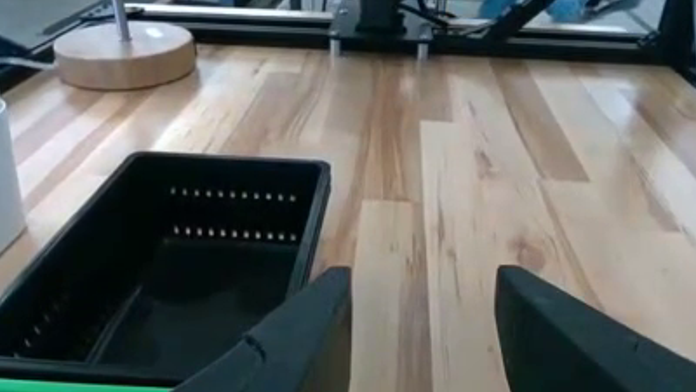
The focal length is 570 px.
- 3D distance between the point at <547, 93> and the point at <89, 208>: 46.4 centimeters
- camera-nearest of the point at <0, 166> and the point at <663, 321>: the point at <663, 321>
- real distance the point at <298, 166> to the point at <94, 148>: 22.7 centimeters
